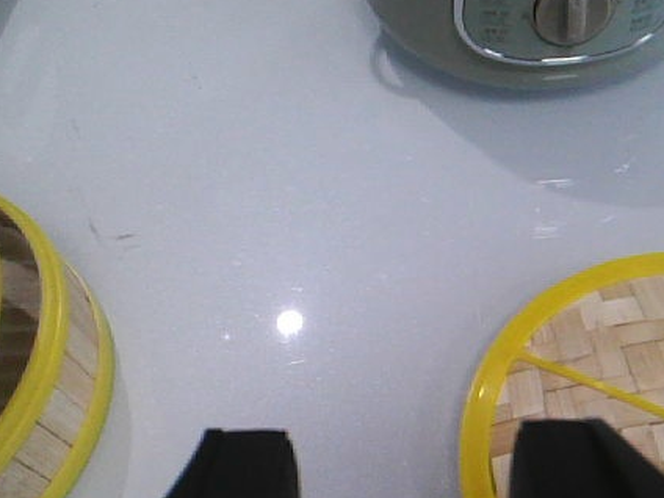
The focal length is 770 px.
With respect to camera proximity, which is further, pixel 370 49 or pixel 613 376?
pixel 370 49

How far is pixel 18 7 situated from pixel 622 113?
17.93 inches

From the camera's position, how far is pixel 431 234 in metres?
0.442

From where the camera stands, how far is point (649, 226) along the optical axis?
0.422 meters

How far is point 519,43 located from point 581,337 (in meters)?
0.167

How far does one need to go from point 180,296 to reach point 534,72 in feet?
0.789

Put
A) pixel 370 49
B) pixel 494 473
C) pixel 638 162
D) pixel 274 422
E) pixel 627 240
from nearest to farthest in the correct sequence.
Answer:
pixel 494 473, pixel 274 422, pixel 627 240, pixel 638 162, pixel 370 49

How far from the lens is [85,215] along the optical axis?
490mm

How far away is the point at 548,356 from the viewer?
36.3cm

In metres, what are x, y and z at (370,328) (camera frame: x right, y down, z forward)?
(0.021, 0.043, 0.414)

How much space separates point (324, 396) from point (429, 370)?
0.183 ft

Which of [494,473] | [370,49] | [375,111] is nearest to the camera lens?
[494,473]

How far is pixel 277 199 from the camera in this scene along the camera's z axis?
0.474 meters

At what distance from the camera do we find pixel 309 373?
15.95 inches

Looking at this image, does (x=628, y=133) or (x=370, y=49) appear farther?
(x=370, y=49)

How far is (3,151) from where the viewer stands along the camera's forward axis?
20.97 inches

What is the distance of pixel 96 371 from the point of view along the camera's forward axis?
1.322 feet

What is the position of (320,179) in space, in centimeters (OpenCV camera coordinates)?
(-0.7, -4.3, 47.8)

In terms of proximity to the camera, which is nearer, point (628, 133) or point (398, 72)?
point (628, 133)

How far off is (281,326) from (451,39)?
0.191 m

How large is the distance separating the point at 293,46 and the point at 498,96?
0.496ft

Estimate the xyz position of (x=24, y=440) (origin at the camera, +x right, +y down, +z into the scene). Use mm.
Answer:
(-136, 85, 352)

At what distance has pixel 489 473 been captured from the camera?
0.341m
